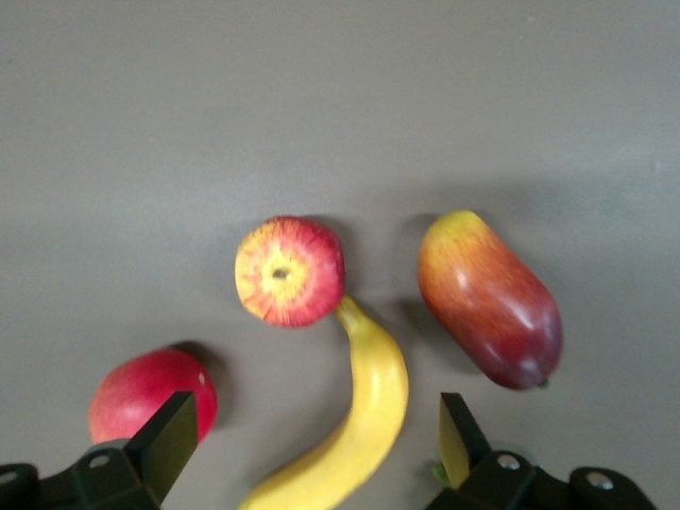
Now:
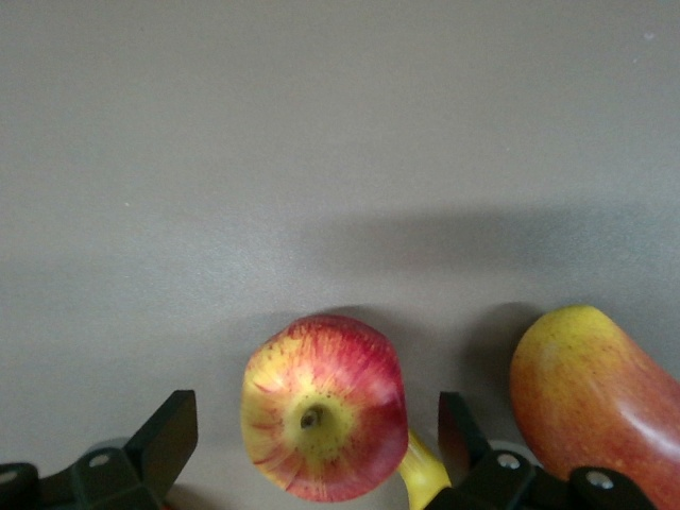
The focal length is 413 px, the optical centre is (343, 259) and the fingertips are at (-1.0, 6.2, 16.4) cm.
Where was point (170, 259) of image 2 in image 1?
[184, 180]
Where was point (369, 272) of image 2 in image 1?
[327, 191]
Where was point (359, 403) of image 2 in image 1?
[309, 263]
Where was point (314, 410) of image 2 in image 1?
[281, 267]
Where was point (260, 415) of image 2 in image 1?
[247, 270]
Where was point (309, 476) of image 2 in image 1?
[278, 308]
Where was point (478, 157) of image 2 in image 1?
[407, 107]
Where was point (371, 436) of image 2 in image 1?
[316, 284]
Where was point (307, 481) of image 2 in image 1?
[277, 311]
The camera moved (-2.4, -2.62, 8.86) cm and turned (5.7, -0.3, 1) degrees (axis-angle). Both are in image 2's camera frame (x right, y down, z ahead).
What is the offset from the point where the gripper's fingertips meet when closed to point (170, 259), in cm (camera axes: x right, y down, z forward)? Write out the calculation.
Same point in image 1: (184, 180)
Lens distortion: small
Without the rotation = (184, 180) rotated by (-5.7, 0.3, -1) degrees = (188, 225)
Parallax in y = 225 − 259 = -34 px
Pixels from centre = 225 − 259 = -34 px
Depth = (focal length × move down − pixels from centre × move ahead) / parallax = (413 × (-2.62) − (-34) × 8.86) / (-34) = (-1082.06 − (-301.24)) / (-34) = -780.82 / (-34) = 23.0 cm
Right of the camera = (x − centre x) × depth / focal length = (170 − 343) × 23.0 / 413 = -9.6 cm
Down from the camera = (y − centre y) × depth / focal length = (259 − 259) × 23.0 / 413 = 0.0 cm
Offset = (right, down, depth) − fingertips = (-9.6, 0.0, 23.0) − (-1.0, 6.2, 16.4) = (-8.6, -6.2, 6.6) cm
Between the fingers? no
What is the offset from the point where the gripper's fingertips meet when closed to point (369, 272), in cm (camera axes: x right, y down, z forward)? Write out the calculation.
Same point in image 1: (327, 191)
Lens distortion: small
Without the rotation = (327, 191) rotated by (-5.7, 0.3, -1) degrees = (329, 233)
Parallax in x = 329 − 369 = -40 px
Pixels from centre = 329 − 343 = -14 px
Depth = (focal length × move right − pixels from centre × move ahead) / parallax = (413 × (-2.4) − (-14) × 8.86) / (-40) = (-991.2 − (-124.04)) / (-40) = -867.16 / (-40) = 21.7 cm
Right of the camera = (x − centre x) × depth / focal length = (369 − 343) × 21.7 / 413 = 1.4 cm
Down from the camera = (y − centre y) × depth / focal length = (272 − 259) × 21.7 / 413 = 0.7 cm
Offset = (right, down, depth) − fingertips = (1.4, 0.7, 21.7) − (-1.0, 6.2, 16.4) = (2.4, -5.5, 5.3) cm
Between the fingers? no
